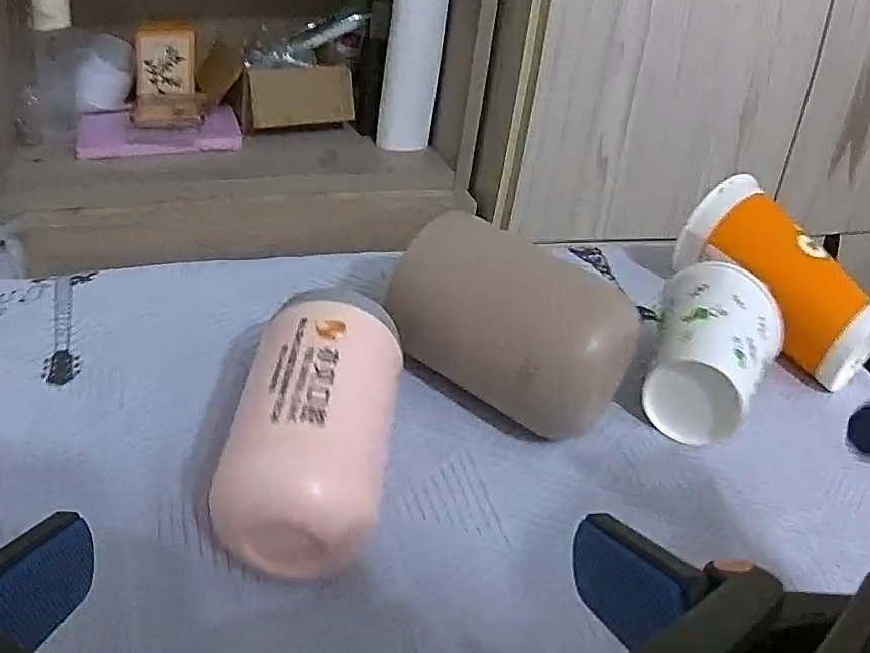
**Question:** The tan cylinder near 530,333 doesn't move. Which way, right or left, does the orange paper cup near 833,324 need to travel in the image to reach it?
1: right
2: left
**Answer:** 2

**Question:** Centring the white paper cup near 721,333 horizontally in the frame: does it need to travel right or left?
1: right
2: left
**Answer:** 2

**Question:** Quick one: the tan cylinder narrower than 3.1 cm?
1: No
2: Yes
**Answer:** 1

